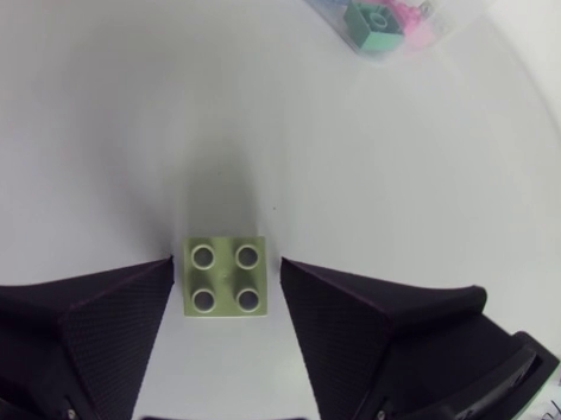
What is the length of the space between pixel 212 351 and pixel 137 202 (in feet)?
0.254

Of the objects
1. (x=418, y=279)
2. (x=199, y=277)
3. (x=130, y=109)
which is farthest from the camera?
(x=418, y=279)

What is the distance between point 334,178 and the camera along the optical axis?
136mm

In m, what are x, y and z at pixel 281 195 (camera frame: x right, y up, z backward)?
(0.000, 0.007, -0.127)

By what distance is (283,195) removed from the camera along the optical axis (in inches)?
5.03

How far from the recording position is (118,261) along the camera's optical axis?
105 millimetres

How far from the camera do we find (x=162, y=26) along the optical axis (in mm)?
129

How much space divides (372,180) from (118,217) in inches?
5.11

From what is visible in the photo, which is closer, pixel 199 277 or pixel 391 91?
pixel 199 277

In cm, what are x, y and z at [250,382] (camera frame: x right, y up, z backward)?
(-1.1, -8.3, -11.0)

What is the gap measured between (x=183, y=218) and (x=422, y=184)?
137 millimetres

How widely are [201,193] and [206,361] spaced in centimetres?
7.9

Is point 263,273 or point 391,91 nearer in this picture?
point 263,273

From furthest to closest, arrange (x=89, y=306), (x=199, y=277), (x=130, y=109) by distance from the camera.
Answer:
(x=130, y=109) > (x=199, y=277) > (x=89, y=306)

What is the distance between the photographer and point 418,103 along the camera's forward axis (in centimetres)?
16.3

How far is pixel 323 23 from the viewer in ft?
0.514

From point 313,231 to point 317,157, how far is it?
38 millimetres

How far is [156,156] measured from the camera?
11.6 cm

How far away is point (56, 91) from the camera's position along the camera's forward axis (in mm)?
106

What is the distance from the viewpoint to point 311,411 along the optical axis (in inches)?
4.48

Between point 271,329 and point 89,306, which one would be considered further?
point 271,329

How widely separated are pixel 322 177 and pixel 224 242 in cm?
6.2

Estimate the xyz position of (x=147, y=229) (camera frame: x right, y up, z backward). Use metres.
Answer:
(-0.059, -0.009, -0.110)
